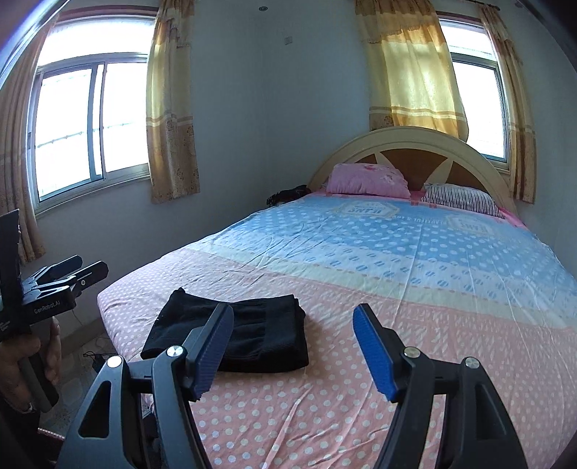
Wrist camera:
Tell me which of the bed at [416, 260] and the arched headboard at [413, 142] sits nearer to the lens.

bed

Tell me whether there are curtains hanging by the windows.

Yes, curtains hang beside the windows.

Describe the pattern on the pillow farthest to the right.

Dark and light stripes.

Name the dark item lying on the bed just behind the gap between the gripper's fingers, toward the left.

It is a piece of black cloth, possibly a folded garment.

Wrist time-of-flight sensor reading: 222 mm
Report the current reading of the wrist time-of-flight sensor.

222 mm

